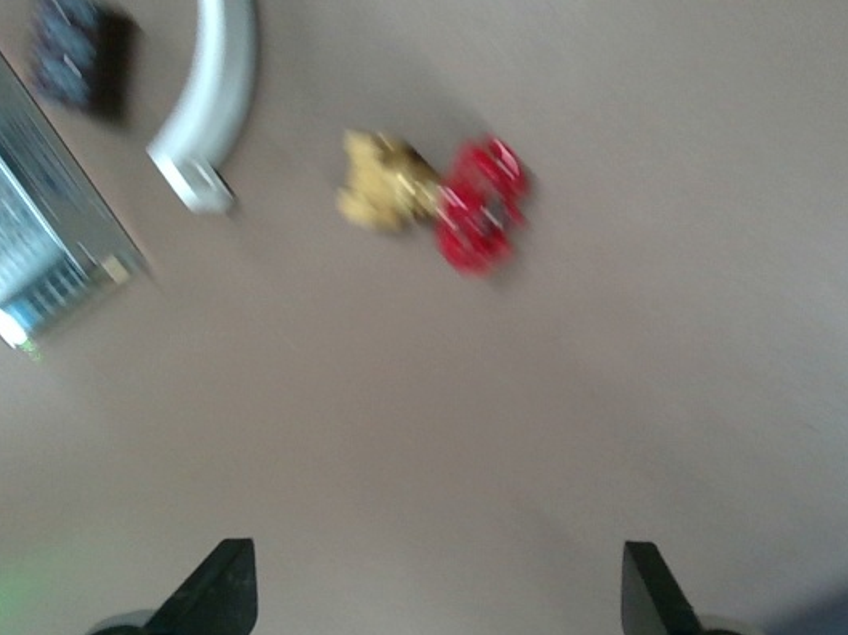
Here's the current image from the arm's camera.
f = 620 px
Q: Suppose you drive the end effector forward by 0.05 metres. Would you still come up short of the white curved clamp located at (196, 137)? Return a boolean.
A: True
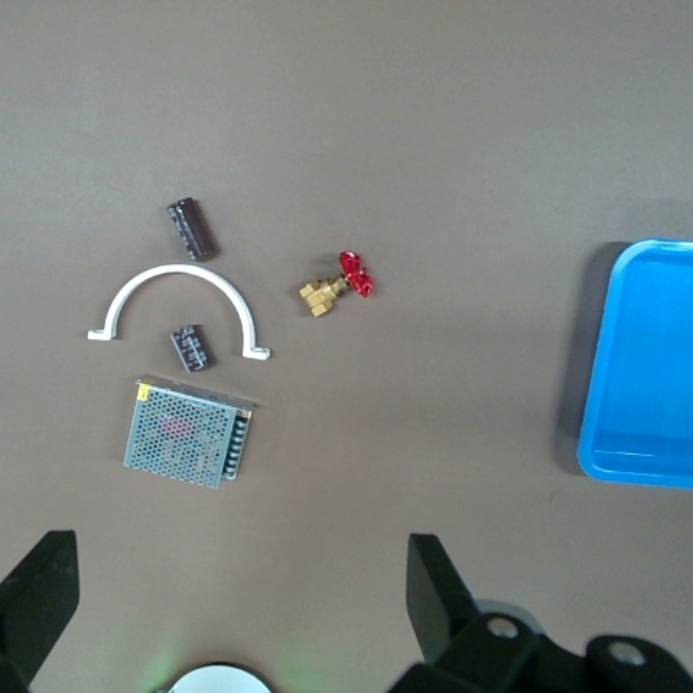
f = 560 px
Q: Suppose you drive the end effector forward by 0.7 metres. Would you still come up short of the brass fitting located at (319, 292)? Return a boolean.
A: False
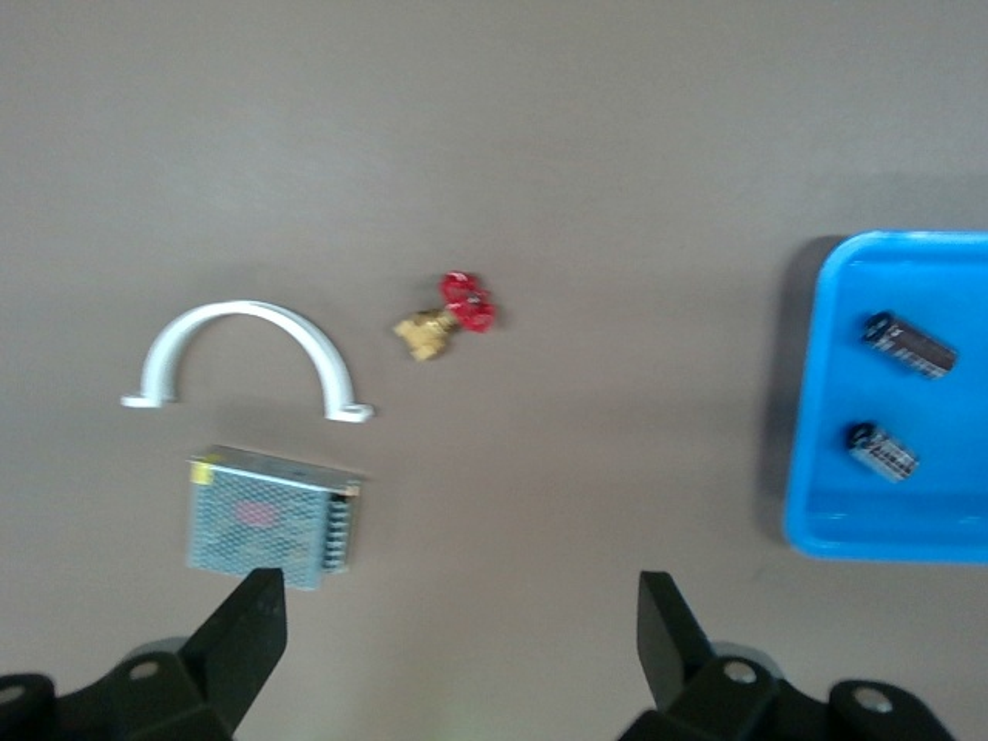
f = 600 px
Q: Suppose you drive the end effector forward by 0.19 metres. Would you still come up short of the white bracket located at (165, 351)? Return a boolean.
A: True
